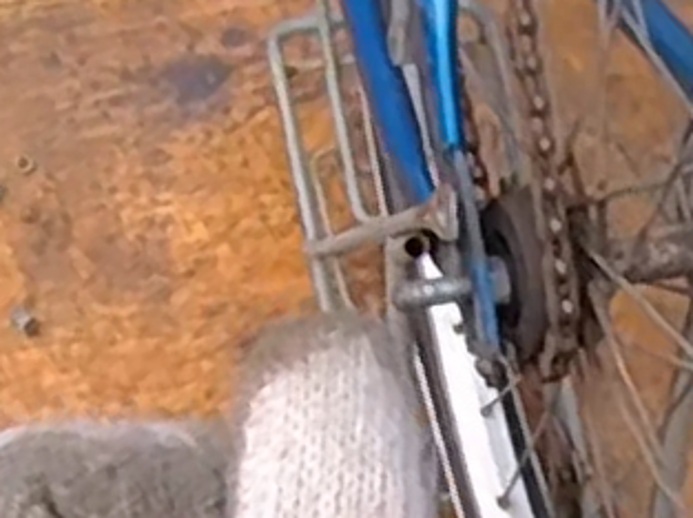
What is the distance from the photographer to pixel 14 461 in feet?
0.64

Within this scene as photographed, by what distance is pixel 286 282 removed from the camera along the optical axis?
2.820 feet

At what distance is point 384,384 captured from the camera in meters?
0.20

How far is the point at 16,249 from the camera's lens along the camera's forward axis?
855mm

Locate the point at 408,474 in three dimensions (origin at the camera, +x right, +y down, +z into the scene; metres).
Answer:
(0.008, 0.030, 0.199)

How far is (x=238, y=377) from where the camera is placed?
0.83m

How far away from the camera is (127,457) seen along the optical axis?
197 millimetres

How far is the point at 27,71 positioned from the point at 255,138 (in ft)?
0.53

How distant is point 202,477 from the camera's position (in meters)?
0.20

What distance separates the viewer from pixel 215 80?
0.92 meters

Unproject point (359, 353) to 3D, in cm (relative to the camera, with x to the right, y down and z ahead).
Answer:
(0.2, 1.4, 20.3)

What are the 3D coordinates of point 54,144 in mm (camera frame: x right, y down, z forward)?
(-189, -74, 887)

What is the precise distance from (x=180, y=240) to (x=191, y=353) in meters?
0.08

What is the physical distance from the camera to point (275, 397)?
199 mm

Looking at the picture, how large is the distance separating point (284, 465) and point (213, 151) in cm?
71.3
